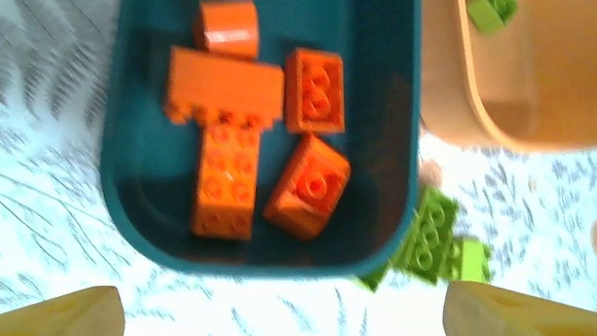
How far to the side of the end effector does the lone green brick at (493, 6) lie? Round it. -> For the lone green brick at (493, 6): 18 centimetres to the right.
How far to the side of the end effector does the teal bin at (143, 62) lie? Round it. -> For the teal bin at (143, 62): 8 centimetres to the left.
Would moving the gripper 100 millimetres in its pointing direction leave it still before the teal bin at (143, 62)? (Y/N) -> Y.
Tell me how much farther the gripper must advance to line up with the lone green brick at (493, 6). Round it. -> The lone green brick at (493, 6): 28 centimetres.
